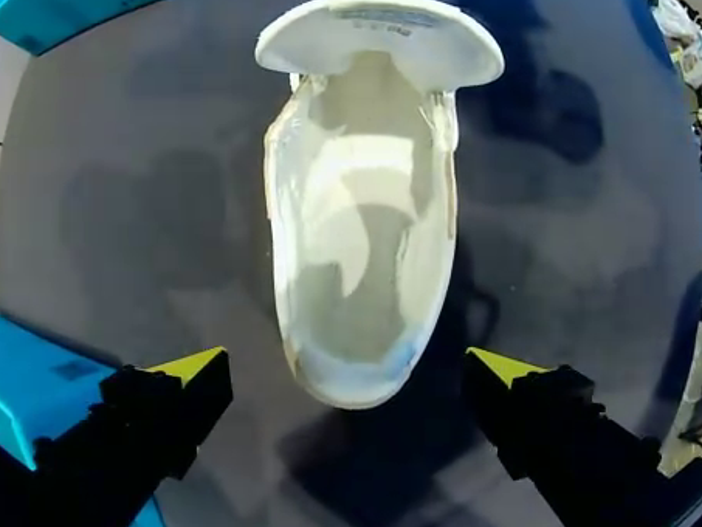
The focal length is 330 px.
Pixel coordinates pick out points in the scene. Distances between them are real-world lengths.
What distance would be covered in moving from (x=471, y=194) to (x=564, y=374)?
0.601 ft

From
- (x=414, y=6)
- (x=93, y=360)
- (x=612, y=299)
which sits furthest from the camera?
(x=93, y=360)

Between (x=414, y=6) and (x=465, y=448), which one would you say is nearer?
(x=414, y=6)

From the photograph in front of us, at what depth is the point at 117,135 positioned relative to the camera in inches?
9.62

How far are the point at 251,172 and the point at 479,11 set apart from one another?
0.26 metres

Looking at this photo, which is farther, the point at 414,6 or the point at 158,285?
the point at 158,285

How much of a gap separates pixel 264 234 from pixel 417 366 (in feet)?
0.50

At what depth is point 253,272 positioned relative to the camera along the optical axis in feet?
0.79

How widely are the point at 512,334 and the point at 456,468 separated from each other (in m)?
0.13

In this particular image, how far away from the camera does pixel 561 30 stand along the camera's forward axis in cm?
21.6

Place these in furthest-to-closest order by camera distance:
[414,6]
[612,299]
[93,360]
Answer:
1. [93,360]
2. [612,299]
3. [414,6]

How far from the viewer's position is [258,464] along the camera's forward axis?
24.8 cm

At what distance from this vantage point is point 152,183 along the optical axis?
0.24 meters

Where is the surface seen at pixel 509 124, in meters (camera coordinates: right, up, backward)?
(0.129, 0.109, -0.226)

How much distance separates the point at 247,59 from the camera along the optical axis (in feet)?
0.77

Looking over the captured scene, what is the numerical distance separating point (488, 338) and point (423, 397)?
0.222 feet

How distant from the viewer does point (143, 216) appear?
245 millimetres

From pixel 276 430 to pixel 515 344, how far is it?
0.20m

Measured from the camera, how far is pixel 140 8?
0.24 m

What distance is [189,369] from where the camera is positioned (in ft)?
0.27

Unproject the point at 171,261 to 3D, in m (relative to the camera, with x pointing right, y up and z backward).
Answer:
(-0.150, -0.001, -0.245)

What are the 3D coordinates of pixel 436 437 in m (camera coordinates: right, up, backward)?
(0.070, -0.147, -0.239)
